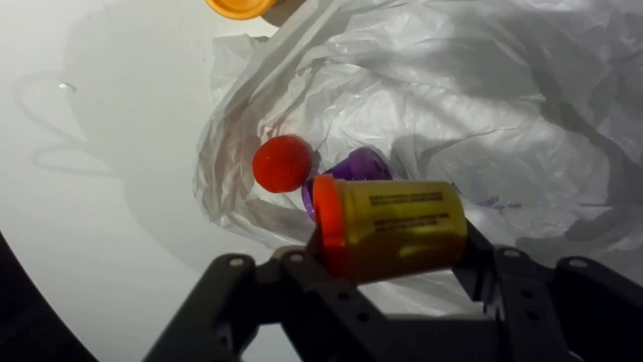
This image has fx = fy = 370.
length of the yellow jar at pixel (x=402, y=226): 2.3 inches
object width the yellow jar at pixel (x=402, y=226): 1.5 inches
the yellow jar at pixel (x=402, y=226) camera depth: 5.5 inches
